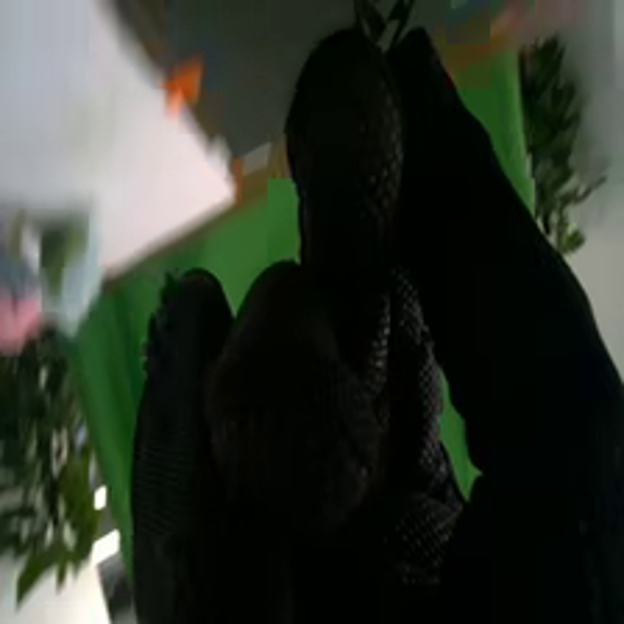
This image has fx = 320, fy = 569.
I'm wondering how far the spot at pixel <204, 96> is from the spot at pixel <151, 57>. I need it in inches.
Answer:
roughly 1.7 in
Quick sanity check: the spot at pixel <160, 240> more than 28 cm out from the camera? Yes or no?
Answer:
Yes
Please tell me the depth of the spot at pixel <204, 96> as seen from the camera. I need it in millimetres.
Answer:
184 mm.
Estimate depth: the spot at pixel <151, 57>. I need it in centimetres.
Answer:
The depth is 14.3 cm.
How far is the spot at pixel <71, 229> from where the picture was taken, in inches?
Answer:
The depth is 8.6 in.
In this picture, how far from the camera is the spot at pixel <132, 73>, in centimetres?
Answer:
Somewhere near 14.6 cm.
